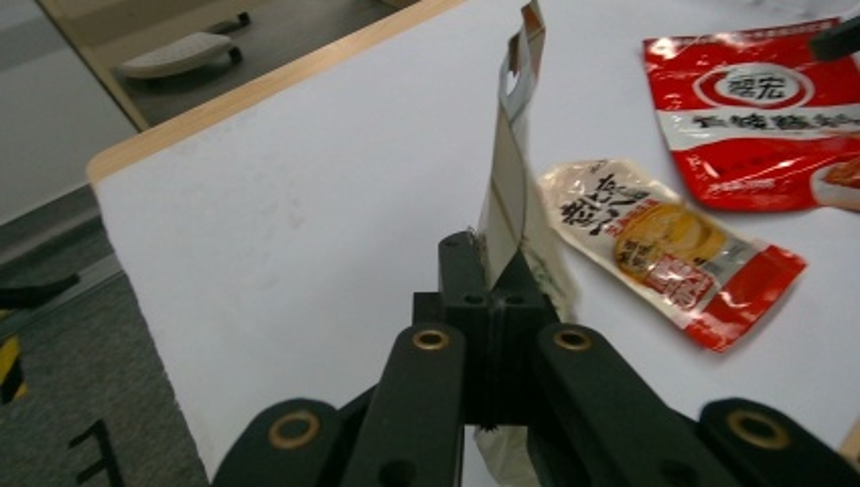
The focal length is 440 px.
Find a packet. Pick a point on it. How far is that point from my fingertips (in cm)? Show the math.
Where the fingertips would meet: at (468, 272), depth ≈ 11.4 cm
Packet: at (712, 276), depth ≈ 24.3 cm
Forward = object depth - fingertip depth = 24.3 - 11.4 = 12.9 cm
Right of the fingertips ≈ 14.7 cm
Down from the fingertips ≈ 1.1 cm
Distance = √(forward² + right² + down²) = √(12.9² + 14.7² + 1.1²) = 19.6 cm
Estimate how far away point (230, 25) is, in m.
1.978
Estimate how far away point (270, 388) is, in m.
0.256
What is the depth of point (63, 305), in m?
1.114
